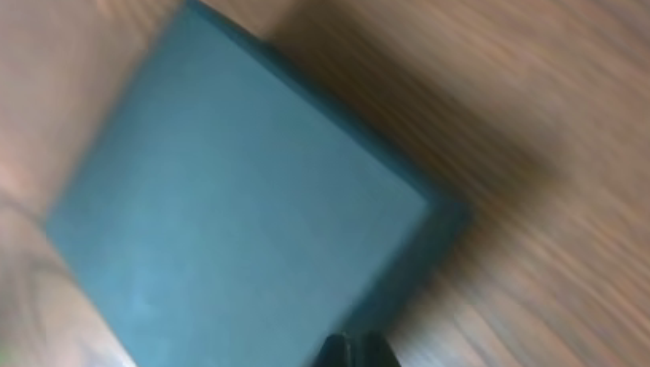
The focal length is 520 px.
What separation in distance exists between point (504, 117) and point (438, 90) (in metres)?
0.044

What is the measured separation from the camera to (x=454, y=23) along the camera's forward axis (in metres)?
0.314

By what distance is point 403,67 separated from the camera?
32.7 cm

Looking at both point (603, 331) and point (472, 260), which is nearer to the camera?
point (603, 331)

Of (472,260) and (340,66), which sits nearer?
(472,260)

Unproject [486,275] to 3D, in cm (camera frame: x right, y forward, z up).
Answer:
(9.2, 29.0, -5.2)

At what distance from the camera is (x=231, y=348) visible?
0.265m

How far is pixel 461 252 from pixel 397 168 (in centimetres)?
8.9

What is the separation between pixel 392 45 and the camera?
1.090ft

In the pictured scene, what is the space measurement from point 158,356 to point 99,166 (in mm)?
122

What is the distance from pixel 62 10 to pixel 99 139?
23.7cm

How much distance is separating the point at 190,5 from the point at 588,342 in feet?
0.953

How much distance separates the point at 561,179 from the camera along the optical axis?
276mm

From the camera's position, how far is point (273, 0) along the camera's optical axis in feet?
1.248

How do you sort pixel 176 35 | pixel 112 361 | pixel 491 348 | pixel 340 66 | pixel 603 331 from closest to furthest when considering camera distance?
pixel 603 331
pixel 491 348
pixel 176 35
pixel 340 66
pixel 112 361

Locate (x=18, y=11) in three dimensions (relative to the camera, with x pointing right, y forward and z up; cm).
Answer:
(-30.7, 52.7, 17.2)

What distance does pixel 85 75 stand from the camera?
46.9 centimetres

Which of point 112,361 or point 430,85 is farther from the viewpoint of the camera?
point 112,361

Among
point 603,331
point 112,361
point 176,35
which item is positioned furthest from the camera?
point 112,361

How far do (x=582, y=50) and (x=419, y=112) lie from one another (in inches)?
3.83

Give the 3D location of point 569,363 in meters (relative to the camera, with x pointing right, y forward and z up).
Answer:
(0.129, 0.266, -0.094)

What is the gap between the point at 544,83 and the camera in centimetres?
28.6

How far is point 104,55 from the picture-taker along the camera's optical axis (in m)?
0.459
